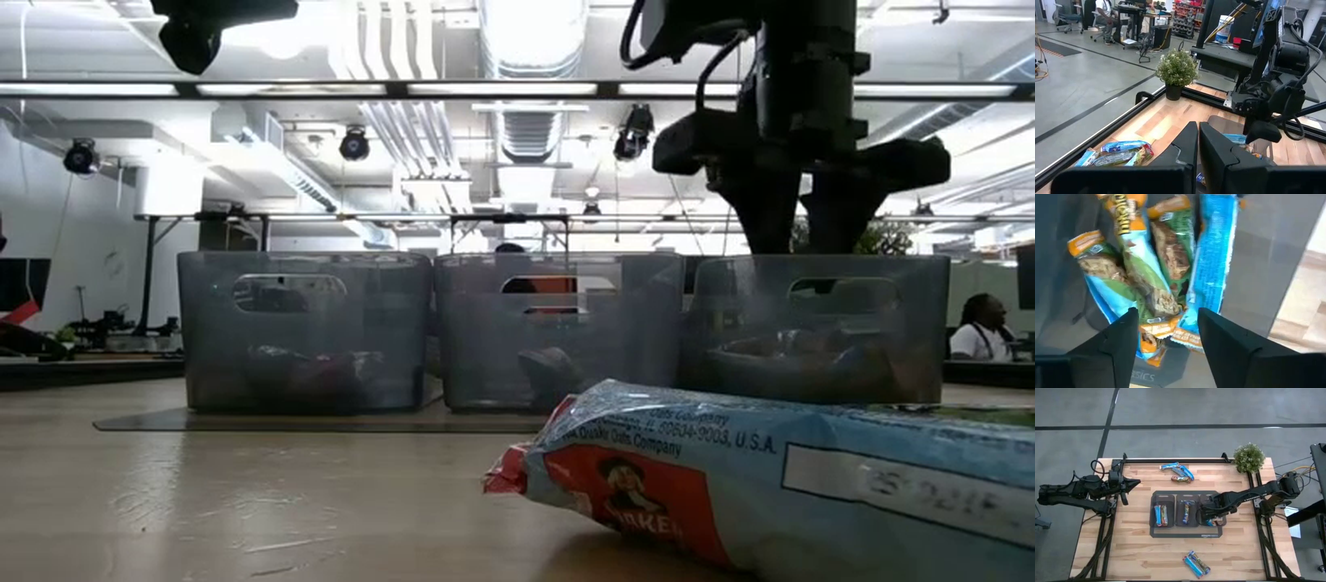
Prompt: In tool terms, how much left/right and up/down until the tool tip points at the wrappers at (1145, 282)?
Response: Move 1.8 centimeters left and 0.9 centimeters up to align with the wrappers at (1145, 282).

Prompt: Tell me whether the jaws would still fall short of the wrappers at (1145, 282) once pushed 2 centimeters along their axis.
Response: Yes.

